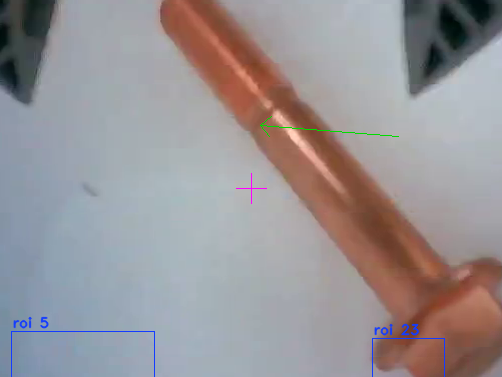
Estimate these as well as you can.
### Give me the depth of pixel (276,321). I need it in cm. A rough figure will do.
16

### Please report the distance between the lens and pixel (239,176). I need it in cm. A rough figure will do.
15

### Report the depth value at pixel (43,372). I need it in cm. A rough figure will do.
16

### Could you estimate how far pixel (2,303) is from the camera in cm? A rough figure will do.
15

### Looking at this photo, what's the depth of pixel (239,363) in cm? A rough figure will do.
17

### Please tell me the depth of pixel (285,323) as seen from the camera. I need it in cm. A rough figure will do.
16

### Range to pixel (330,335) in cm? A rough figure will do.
17

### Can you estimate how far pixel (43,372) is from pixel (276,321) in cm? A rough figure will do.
8

